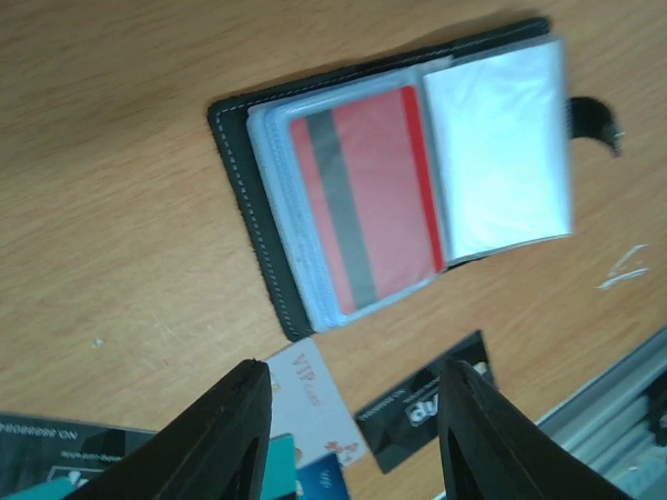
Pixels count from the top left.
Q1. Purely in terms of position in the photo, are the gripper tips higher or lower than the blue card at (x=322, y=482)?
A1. higher

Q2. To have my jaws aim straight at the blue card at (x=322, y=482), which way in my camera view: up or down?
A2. down

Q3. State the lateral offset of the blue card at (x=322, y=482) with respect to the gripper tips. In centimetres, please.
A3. left 1.7 centimetres

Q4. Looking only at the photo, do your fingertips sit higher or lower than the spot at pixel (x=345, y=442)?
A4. higher

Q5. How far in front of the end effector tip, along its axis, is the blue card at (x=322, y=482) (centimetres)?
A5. 7.4 centimetres

